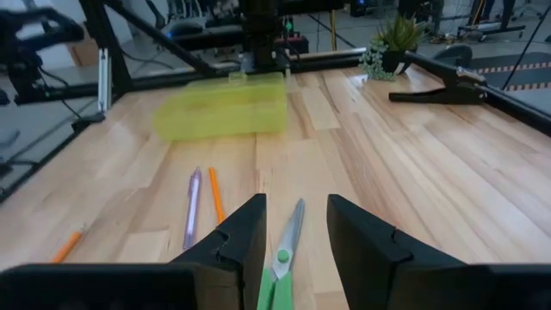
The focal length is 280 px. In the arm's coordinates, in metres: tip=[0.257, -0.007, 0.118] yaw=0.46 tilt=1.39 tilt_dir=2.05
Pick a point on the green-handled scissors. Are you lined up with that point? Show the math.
Green-handled scissors: pixel (284, 245)
Where the gripper would land if it went straight down: below the picture
Gap right in the picture ≈ -0.013 m
Gap up in the picture ≈ 0.096 m
Picture right, in the arm's axes = (cos(yaw), sin(yaw)) = (cos(0.46), sin(0.46)) = (0.896, 0.444)
Picture up, in the arm's axes = (-sin(yaw), cos(yaw)) = (-0.444, 0.896)
Move = gap right × picture right + gap up × picture up = -0.013 × (0.896, 0.444) + 0.096 × (-0.444, 0.896) = (-0.054, 0.080) m
Target = tip + move = (0.257, -0.007) + (-0.054, 0.080) = (0.203, 0.073) m
Length of the move = √((-0.054)² + 0.080²) = 0.097 m
Lined up (within 0.02 m)? 0.097 ≥ 0.02, so no
